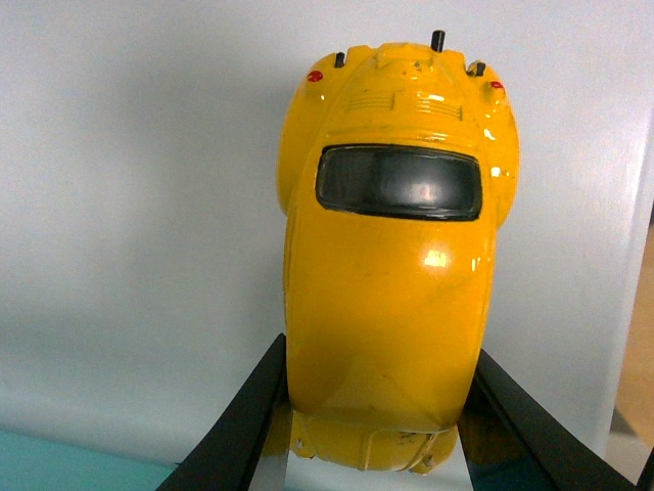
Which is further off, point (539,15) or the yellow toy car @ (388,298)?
point (539,15)
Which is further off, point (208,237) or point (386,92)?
point (208,237)
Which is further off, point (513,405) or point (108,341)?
point (108,341)
